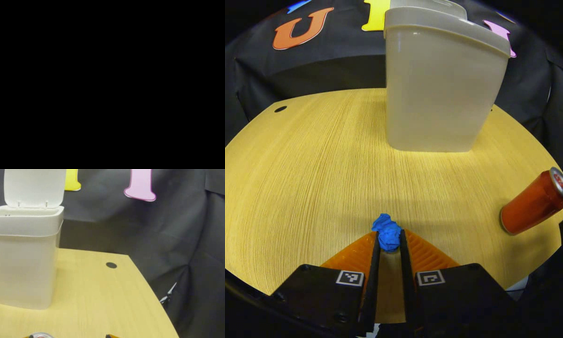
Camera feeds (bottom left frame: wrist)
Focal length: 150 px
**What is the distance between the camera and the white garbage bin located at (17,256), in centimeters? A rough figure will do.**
Estimated at 25 cm.

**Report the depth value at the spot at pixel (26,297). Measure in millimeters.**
About 306 mm from the camera.

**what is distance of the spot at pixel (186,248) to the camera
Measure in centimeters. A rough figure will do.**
The spot at pixel (186,248) sits about 81 cm away.

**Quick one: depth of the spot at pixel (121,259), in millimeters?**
It's 784 mm away.

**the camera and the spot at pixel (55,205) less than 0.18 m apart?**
No

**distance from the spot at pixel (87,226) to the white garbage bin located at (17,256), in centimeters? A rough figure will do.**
Roughly 49 cm.

